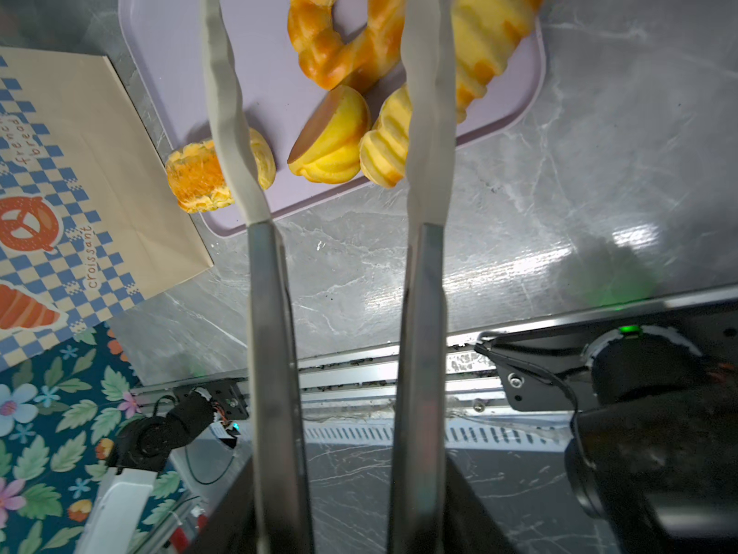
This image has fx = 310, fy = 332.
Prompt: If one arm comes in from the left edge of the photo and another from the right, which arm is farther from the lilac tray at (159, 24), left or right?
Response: right

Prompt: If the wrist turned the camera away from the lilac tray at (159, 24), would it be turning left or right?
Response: right

